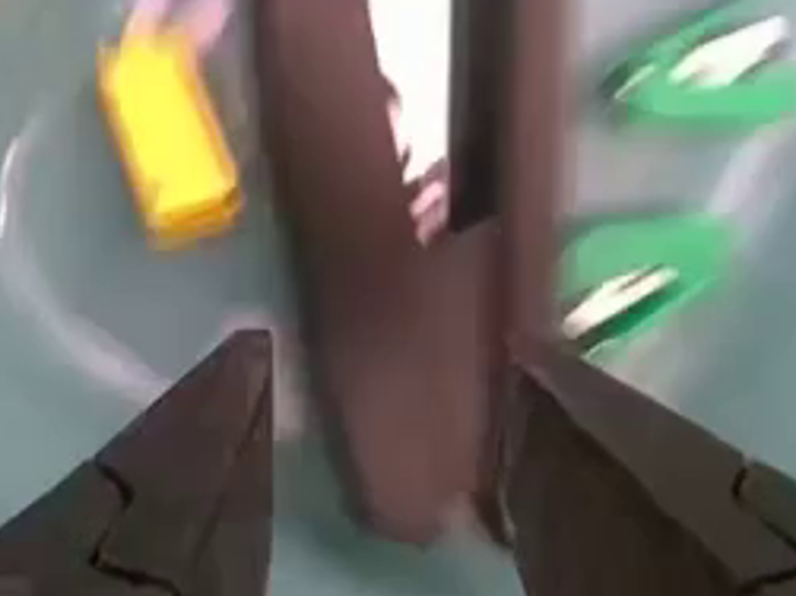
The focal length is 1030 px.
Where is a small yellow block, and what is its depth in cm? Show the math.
Location: (169, 144)
Endpoints: (134, 37), (203, 235)
Size in pixels = √((203 - 134)² + (235 - 37)²) = 210 px
Actual size ≈ 3.8 cm
Distance = focal length × actual size / size in pixels = 1030 × 3.8 / 210 = 18.6 cm
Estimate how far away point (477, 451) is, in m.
0.185
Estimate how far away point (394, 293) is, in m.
0.182
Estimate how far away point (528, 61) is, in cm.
18.1
